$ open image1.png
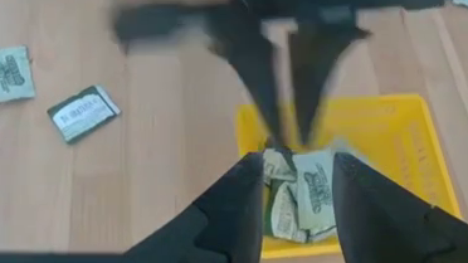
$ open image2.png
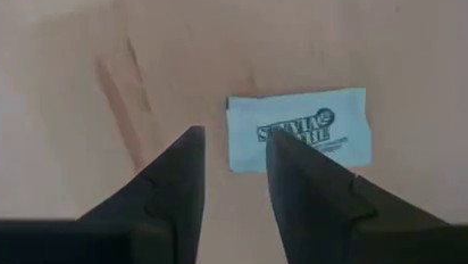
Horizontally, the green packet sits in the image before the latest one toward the left.
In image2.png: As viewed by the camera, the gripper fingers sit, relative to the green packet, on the left.
